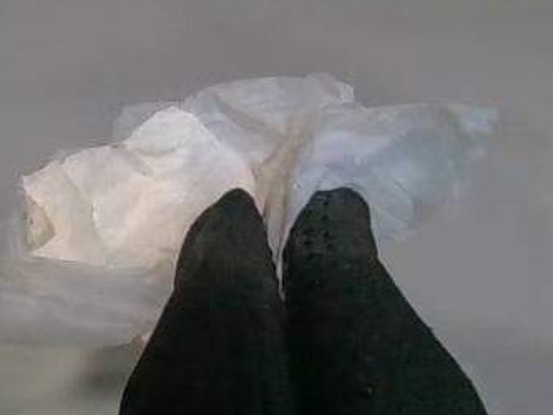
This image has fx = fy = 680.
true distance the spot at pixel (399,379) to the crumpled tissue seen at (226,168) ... 6.2 cm.
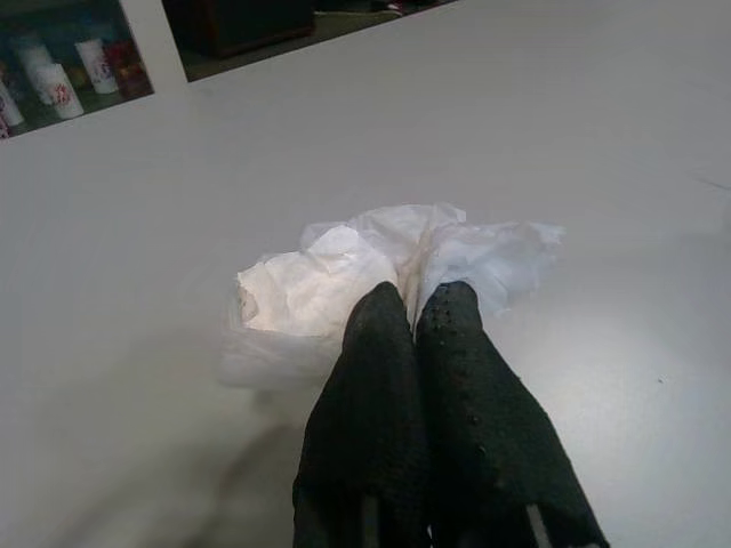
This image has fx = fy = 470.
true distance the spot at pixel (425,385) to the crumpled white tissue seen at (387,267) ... 5.4 cm.
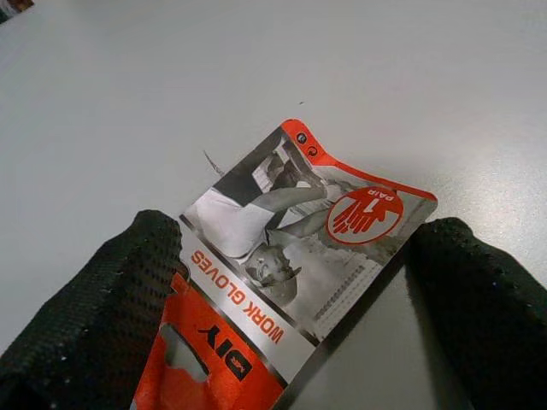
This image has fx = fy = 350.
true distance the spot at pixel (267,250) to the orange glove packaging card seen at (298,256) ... 1.1 cm.
